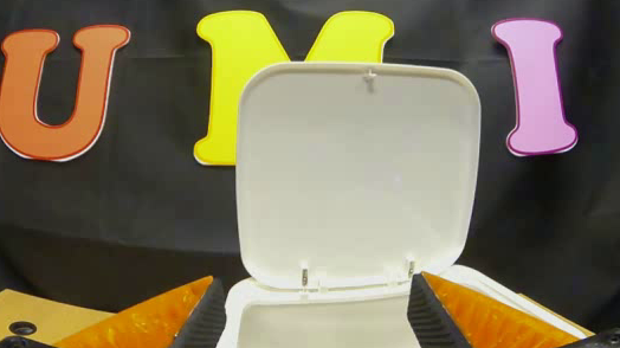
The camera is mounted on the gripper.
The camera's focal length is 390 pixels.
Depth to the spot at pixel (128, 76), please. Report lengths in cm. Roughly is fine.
58
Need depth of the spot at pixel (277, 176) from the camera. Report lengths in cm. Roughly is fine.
26
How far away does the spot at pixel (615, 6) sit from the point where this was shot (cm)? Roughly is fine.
55
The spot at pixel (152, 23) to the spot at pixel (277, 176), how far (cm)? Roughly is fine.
50
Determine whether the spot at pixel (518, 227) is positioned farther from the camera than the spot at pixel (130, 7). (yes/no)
yes
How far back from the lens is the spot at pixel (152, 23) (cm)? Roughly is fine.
57
